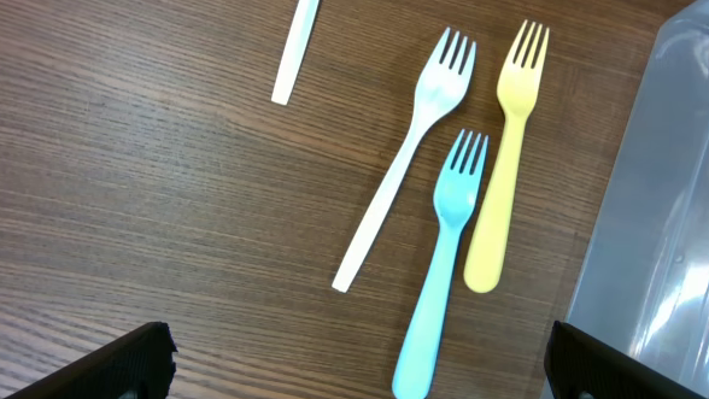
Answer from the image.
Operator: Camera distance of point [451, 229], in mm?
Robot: The depth is 225 millimetres.
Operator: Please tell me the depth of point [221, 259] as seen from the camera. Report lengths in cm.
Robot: 21.7 centimetres from the camera.
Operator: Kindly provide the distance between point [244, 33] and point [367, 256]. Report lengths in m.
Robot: The distance is about 0.144 metres.
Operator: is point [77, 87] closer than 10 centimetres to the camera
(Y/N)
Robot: N
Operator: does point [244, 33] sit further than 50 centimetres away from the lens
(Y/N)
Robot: N
